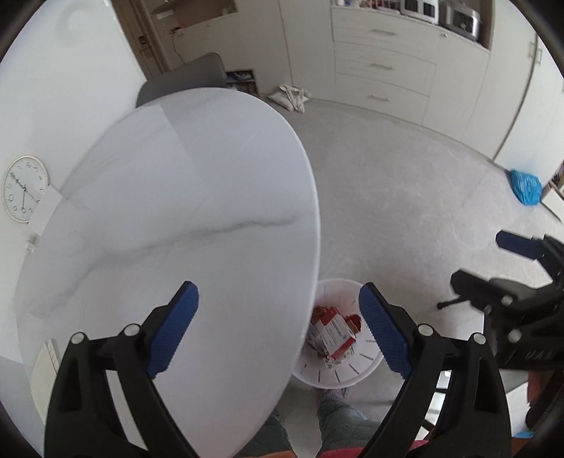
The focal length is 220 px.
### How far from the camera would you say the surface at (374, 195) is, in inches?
about 45.7 inches

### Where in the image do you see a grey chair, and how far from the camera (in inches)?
(190, 78), 26.7 inches

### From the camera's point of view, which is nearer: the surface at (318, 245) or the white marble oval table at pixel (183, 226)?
the surface at (318, 245)

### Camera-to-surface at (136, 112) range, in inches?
about 25.9 inches

